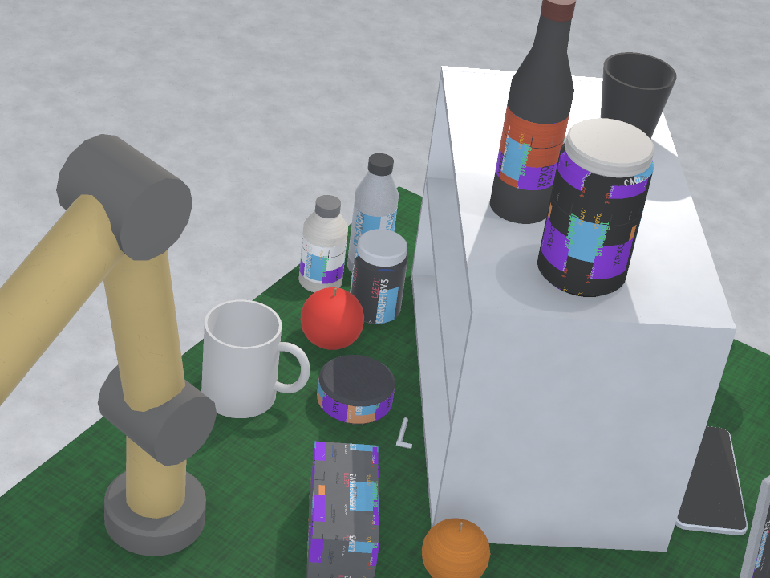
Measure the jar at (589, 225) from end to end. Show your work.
True size ≈ 16.3 cm
Edge pixels: (573, 294), (616, 120)
Size in the image = √((616 − 573)² + (294 − 120)²) = 179 px
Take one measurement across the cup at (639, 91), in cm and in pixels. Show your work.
True size ≈ 7.0 cm
Edge pixels: (603, 76), (665, 103)
Size in the image = √((665 − 603)² + (103 − 76)²) = 68 px
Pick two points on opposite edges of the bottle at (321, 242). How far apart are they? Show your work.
True size ≈ 5.3 cm
Edge pixels: (302, 241), (345, 245)
Size in the image = √((345 − 302)² + (245 − 241)²) = 43 px
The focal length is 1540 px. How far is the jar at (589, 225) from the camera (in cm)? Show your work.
Depth = focal length × true size ÷ size in the image = 1540 × 16.3 ÷ 179 = 140.2 cm
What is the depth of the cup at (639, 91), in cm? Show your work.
Depth = focal length × true size ÷ size in the image = 1540 × 7.0 ÷ 68 = 158.5 cm
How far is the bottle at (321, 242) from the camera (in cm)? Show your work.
Depth = focal length × true size ÷ size in the image = 1540 × 5.3 ÷ 43 = 189.8 cm
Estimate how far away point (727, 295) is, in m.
3.55
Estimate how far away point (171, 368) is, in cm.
139.6
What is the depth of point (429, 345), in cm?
180.6
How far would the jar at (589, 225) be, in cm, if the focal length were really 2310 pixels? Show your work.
Depth = focal length × true size ÷ size in the image = 2310 × 16.3 ÷ 179 = 210.4 cm
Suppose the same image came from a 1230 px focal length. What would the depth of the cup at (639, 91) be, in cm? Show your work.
Depth = focal length × true size ÷ size in the image = 1230 × 7.0 ÷ 68 = 126.6 cm
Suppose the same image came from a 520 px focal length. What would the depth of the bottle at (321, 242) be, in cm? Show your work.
Depth = focal length × true size ÷ size in the image = 520 × 5.3 ÷ 43 = 64.1 cm
